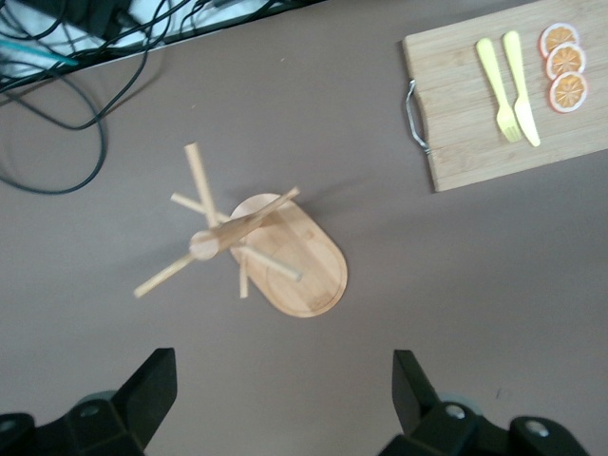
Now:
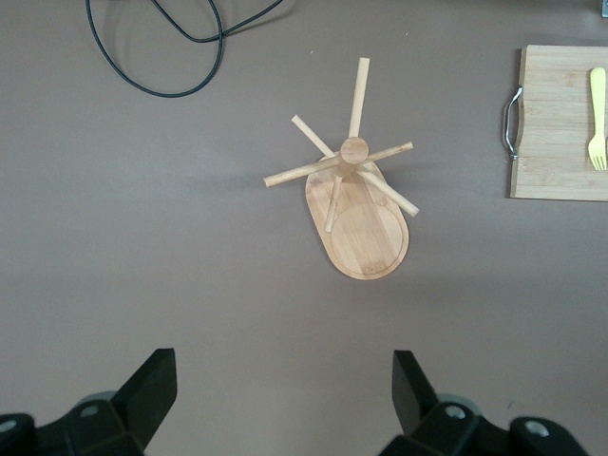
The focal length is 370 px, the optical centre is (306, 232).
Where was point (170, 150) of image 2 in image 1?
[86, 243]
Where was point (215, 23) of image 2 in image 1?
[88, 106]
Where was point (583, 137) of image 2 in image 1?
[489, 112]
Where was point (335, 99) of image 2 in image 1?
[231, 145]
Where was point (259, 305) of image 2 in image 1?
[220, 368]
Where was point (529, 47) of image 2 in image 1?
[407, 37]
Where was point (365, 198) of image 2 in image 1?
[289, 236]
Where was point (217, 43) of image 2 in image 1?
[96, 126]
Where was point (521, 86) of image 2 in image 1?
[412, 79]
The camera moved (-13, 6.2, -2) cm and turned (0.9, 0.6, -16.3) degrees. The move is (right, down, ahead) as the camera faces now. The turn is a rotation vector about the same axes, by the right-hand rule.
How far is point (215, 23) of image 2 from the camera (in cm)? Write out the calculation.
In image 1: (88, 106)
Lens distortion: small
Corrected for the turn = (88, 106) rotated by (-0.9, -0.6, 16.3) degrees = (128, 55)
Shift in x = 128 − 215 = -87 px
Pixels from centre = 128 − 306 = -178 px
Depth = (focal length × move right − pixels from centre × move ahead) / shift = (370 × (-13) − (-178) × (-2)) / (-87) = (-4810 − 356) / (-87) = -5166 / (-87) = 59.4 cm
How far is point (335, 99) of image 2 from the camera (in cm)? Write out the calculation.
In image 1: (231, 145)
Lens distortion: small
Corrected for the turn = (231, 145) rotated by (-0.9, -0.6, 16.3) degrees = (254, 133)
Shift in x = 254 − 335 = -81 px
Pixels from centre = 254 − 306 = -52 px
Depth = (focal length × move right − pixels from centre × move ahead) / shift = (370 × (-13) − (-52) × (-2)) / (-81) = (-4810 − 104) / (-81) = -4914 / (-81) = 60.7 cm
